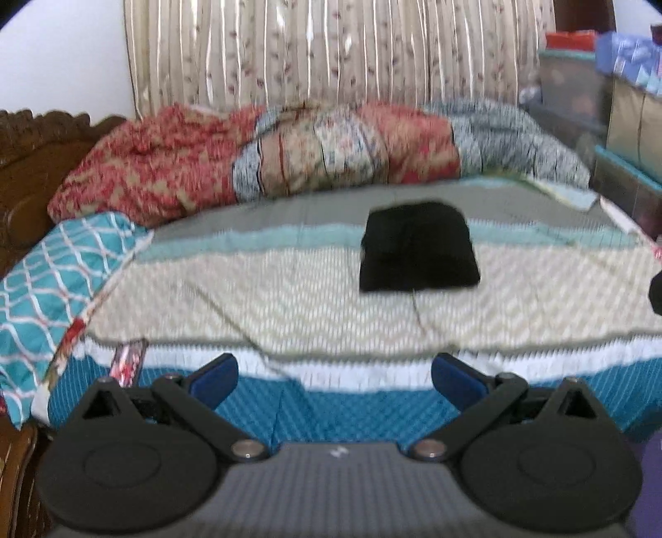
<question>Where in the image do you see a striped bedspread, and how far from the camera (in inches)?</question>
<answer>(248, 298), 20 inches</answer>
<question>Find a curtain and give the pixel.</question>
<answer>(331, 54)</answer>
